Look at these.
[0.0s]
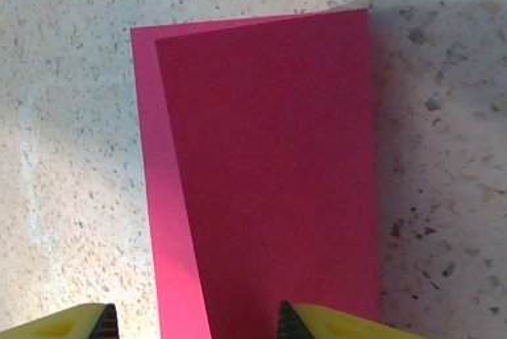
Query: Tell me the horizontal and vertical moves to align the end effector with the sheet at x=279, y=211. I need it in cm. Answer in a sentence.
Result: Shift it 1.7cm right and 1.2cm up.
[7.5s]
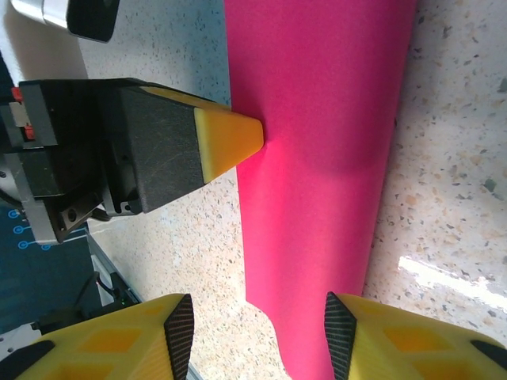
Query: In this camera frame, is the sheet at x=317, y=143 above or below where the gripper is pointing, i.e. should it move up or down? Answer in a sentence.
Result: Nudge it up.
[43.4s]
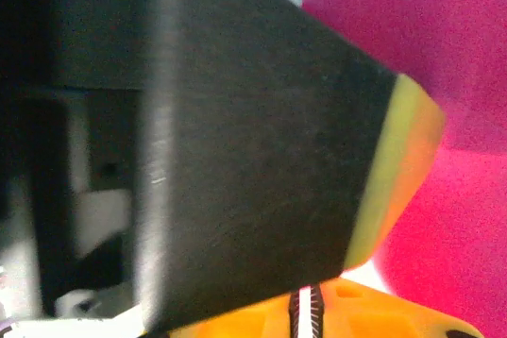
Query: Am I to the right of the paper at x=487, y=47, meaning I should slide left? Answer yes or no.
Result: no
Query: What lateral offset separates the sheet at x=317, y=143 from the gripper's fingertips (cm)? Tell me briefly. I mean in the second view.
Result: About 2.5cm right.
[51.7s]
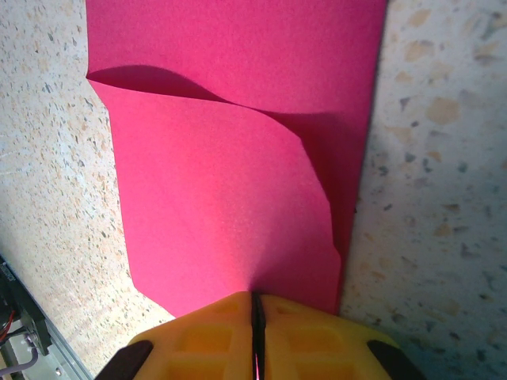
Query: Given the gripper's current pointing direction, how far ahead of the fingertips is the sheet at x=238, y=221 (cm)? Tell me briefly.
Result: 0.7cm forward.
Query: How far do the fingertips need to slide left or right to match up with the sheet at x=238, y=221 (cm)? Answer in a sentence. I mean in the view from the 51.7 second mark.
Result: My estimate is 0.6cm left.
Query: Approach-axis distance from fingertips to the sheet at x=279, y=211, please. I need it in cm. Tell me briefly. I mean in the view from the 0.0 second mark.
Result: About 1.9cm along the axis.
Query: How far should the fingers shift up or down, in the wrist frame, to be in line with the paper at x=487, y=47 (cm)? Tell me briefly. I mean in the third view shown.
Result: 5.7cm up in the tool frame.
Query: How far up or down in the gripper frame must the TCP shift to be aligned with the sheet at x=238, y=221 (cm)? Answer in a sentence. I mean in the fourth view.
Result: That's 2.6cm up, gripper frame.
